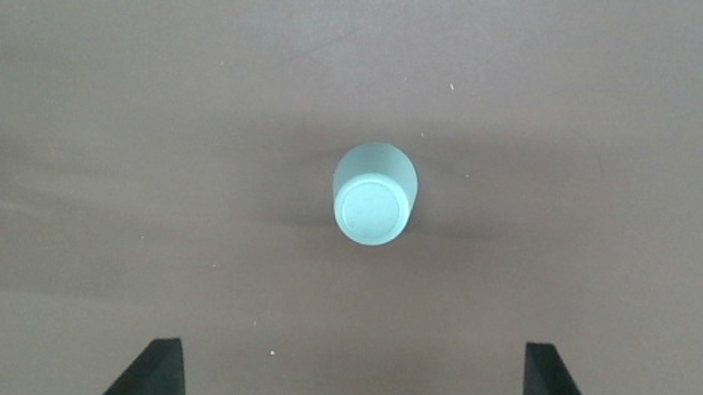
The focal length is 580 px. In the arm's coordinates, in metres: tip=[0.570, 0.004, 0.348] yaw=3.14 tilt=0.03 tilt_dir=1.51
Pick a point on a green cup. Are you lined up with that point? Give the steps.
Green cup: at (376, 193)
Spot straight below the gripper: (381, 173)
Offset right in the image ~ -0.003 m
Offset up in the image ~ -0.015 m
Image right, in the arm's axes = (cos(yaw), sin(yaw)) = (cos(3.14), sin(3.14)) = (-1.000, 0.002)
Image up, in the arm's axes = (-sin(yaw), cos(yaw)) = (-0.002, -1.000)
Move = offset right * image right + offset up * image up = -0.003 * (-1.000, 0.002) + (-0.015) * (-0.002, -1.000) = (0.003, 0.015) m
Target = tip + move = (0.570, 0.004) + (0.003, 0.015) = (0.573, 0.019) m
Length of the move = sqrt(0.003**2 + 0.015**2) = 0.015 m
Lined up (within 0.02 m)? 0.015 < 0.02, so yes
